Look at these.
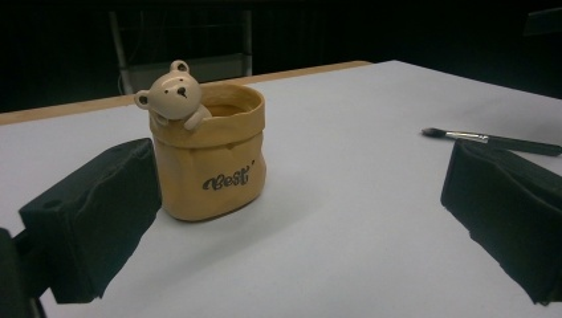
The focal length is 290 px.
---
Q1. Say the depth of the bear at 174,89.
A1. 15.1 cm

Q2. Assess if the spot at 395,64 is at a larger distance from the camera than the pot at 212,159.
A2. yes

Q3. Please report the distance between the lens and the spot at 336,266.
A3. 17.9 cm

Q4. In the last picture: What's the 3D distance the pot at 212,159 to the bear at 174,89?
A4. 5.0 cm

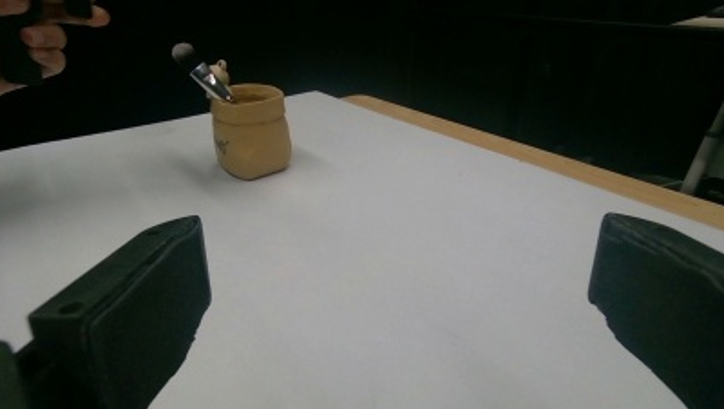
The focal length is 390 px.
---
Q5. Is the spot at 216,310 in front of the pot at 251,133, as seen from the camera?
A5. yes

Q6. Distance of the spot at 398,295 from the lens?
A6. 25.3 cm

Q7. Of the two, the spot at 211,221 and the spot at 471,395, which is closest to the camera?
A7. the spot at 471,395

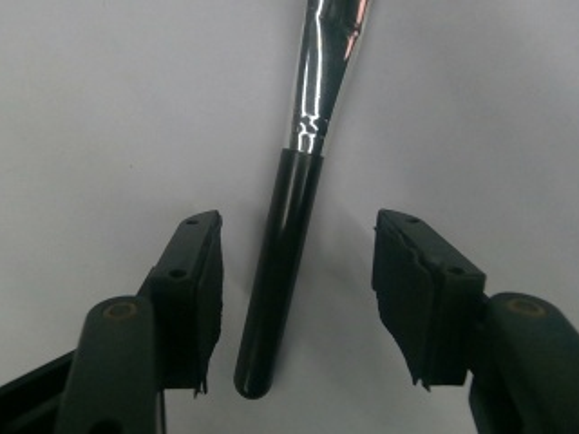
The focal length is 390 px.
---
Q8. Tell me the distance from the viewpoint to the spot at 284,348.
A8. 12.5 cm

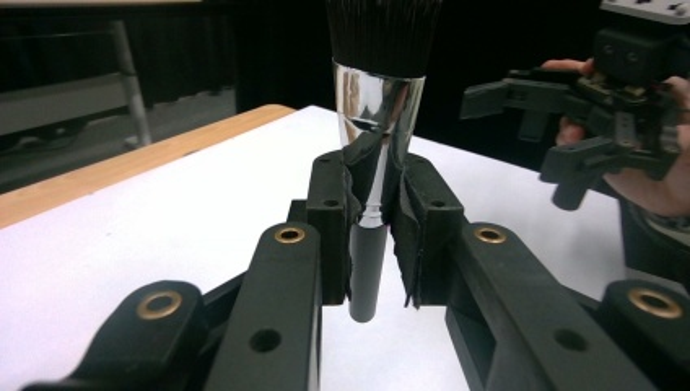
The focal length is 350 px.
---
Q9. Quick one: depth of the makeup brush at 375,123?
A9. 8.4 cm

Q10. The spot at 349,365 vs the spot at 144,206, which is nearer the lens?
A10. the spot at 349,365

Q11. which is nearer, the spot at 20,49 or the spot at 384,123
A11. the spot at 384,123

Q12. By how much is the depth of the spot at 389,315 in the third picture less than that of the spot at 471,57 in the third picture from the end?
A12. 144.8 cm

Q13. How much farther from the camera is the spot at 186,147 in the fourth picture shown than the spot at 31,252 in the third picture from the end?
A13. 23.2 cm

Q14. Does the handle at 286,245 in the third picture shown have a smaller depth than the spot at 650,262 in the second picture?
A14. no

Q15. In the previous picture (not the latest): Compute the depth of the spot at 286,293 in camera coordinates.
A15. 11.5 cm

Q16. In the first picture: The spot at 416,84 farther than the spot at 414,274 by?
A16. 35.3 cm

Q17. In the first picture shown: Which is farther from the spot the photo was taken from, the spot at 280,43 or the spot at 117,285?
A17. the spot at 280,43

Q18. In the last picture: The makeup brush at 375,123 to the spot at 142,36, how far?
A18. 243.0 cm

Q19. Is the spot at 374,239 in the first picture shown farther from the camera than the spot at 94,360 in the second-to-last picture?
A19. yes

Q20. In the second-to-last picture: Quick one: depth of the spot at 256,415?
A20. 12.8 cm

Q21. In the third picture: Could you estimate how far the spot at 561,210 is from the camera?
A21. 12.2 cm

